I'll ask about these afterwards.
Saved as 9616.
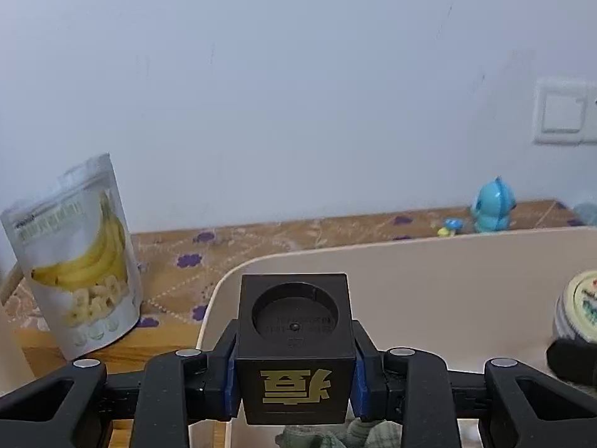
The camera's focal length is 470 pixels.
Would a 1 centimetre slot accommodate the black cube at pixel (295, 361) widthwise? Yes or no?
No.

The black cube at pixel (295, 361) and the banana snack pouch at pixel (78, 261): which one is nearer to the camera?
Looks like the black cube.

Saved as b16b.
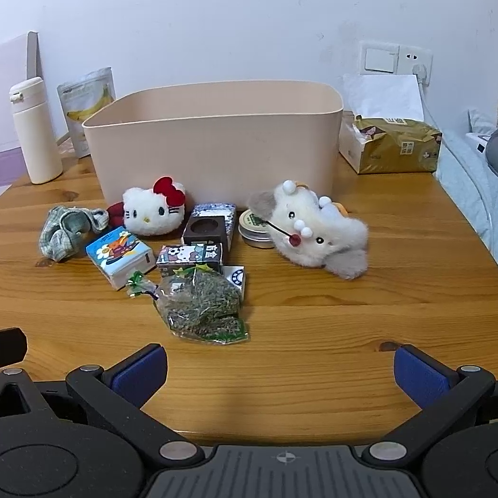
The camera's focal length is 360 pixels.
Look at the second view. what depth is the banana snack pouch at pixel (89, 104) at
Roughly 53.3 centimetres.

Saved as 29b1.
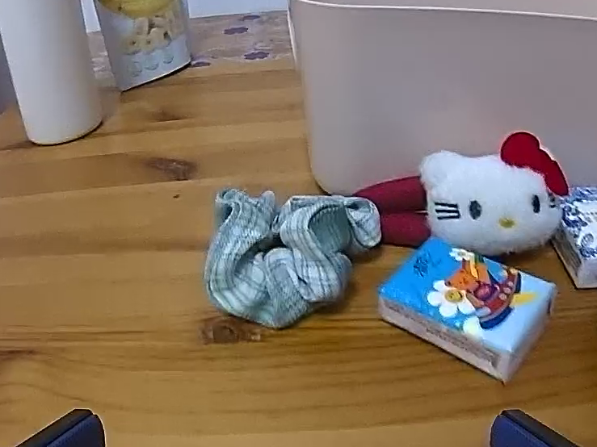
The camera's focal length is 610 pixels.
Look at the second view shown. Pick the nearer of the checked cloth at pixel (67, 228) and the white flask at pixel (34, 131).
The checked cloth is nearer the lens.

